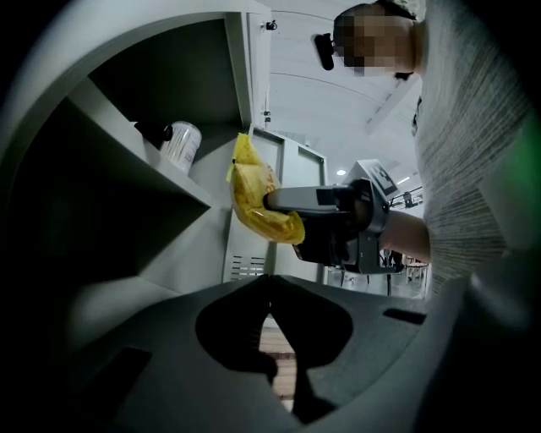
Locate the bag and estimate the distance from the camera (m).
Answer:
(258, 199), 0.124 m

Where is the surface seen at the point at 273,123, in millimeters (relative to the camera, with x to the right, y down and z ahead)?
(43, -1353, 1609)

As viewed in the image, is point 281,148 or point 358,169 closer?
point 358,169

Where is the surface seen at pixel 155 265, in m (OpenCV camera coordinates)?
(-0.259, 0.112, 0.218)

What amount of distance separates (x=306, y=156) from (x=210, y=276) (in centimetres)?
39.9

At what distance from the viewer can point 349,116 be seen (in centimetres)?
139.4

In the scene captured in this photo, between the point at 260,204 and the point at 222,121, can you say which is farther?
the point at 222,121

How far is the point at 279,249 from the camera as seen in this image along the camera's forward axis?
10.24 inches

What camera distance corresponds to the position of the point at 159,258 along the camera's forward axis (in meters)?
0.222

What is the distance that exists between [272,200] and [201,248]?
0.200 metres

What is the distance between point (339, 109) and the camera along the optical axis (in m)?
1.336

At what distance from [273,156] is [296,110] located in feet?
5.923

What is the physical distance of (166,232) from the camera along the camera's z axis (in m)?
0.234

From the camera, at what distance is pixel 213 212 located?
0.254 metres

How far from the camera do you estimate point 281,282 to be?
89mm

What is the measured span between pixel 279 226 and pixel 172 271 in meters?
0.267

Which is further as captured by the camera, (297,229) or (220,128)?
(220,128)

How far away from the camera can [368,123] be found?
1.425 metres
